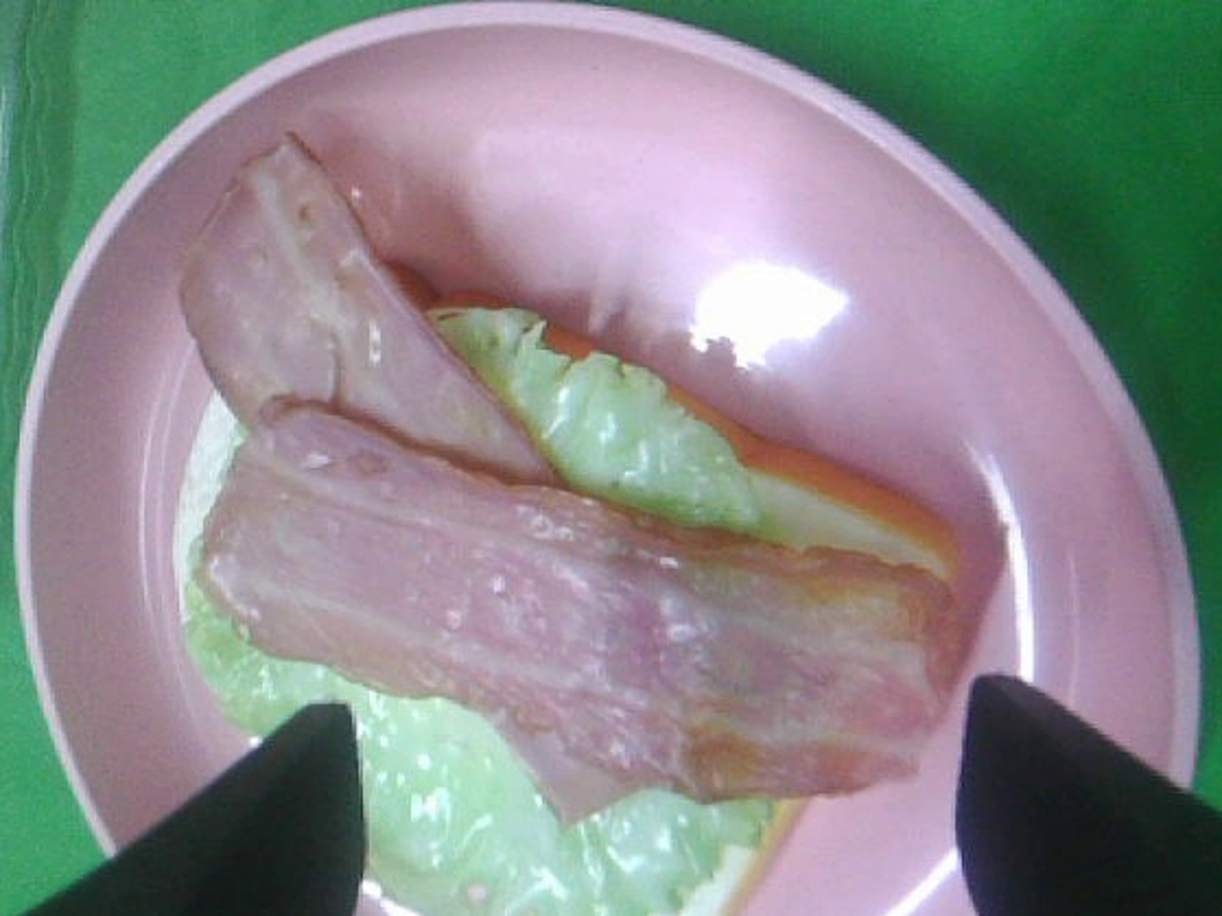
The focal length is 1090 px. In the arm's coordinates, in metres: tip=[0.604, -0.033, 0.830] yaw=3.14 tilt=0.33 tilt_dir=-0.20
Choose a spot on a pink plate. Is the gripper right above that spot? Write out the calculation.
Pink plate: pixel (635, 175)
Spot straight below the gripper: (747, 593)
Error right in the image ~ -0.028 m
Error up in the image ~ 0.061 m
Image right, in the arm's axes = (cos(yaw), sin(yaw)) = (cos(3.14), sin(3.14)) = (-1.000, 0.002)
Image up, in the arm's axes = (-sin(yaw), cos(yaw)) = (-0.002, -1.000)
Move = error right * image right + error up * image up = -0.028 * (-1.000, 0.002) + 0.061 * (-0.002, -1.000) = (0.028, -0.061) m
Target = tip + move = (0.604, -0.033) + (0.028, -0.061) = (0.632, -0.094) m
Distance to move = sqrt(0.028**2 + (-0.061)**2) = 0.067 m
Lined up (within 0.02 m)? 0.067 >= 0.02, so no
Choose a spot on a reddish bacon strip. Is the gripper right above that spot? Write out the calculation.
Reddish bacon strip: pixel (702, 665)
Spot straight below the gripper: (747, 593)
Error right in the image ~ -0.007 m
Error up in the image ~ -0.014 m
Image right, in the arm's axes = (cos(yaw), sin(yaw)) = (cos(3.14), sin(3.14)) = (-1.000, 0.002)
Image up, in the arm's axes = (-sin(yaw), cos(yaw)) = (-0.002, -1.000)
Move = error right * image right + error up * image up = -0.007 * (-1.000, 0.002) + (-0.014) * (-0.002, -1.000) = (0.007, 0.014) m
Target = tip + move = (0.604, -0.033) + (0.007, 0.014) = (0.611, -0.019) m
Distance to move = sqrt(0.007**2 + 0.014**2) = 0.016 m
Lined up (within 0.02 m)? 0.016 < 0.02, so yes
